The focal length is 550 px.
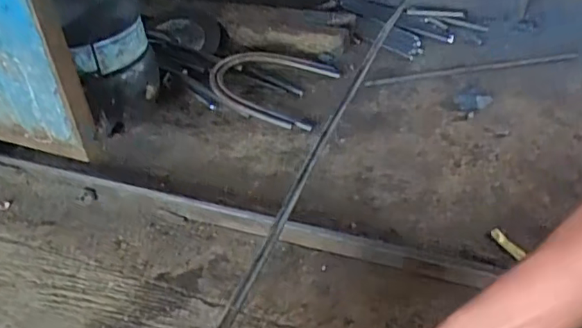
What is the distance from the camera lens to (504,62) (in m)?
1.179

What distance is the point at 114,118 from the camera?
1023mm

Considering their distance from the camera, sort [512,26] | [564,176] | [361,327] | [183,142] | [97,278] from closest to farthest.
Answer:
1. [361,327]
2. [97,278]
3. [564,176]
4. [183,142]
5. [512,26]

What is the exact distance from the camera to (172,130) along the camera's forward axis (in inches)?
41.98

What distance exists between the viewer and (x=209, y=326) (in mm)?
694

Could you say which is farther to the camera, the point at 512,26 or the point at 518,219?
the point at 512,26

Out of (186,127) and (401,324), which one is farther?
(186,127)

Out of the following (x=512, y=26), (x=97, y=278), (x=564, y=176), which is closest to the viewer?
(x=97, y=278)

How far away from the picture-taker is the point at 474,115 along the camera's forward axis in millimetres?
1013

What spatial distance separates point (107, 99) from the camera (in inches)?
39.21

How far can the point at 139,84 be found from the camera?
1.039 metres

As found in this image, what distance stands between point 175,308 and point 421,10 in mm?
1019

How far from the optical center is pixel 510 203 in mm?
848

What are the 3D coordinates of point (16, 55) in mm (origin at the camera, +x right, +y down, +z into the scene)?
(-388, -153, 767)

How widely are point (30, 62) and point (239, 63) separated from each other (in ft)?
1.672

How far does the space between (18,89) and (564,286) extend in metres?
0.761

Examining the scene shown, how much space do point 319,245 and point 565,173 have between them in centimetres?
42.3

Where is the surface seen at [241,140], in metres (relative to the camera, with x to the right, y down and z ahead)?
(-0.094, -0.044, 1.028)

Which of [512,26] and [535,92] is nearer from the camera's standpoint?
[535,92]

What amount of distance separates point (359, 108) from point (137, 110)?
429mm

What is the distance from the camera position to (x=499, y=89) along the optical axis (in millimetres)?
1086

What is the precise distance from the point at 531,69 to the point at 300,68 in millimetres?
489

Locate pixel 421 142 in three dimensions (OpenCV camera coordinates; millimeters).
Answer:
(233, -38, 976)
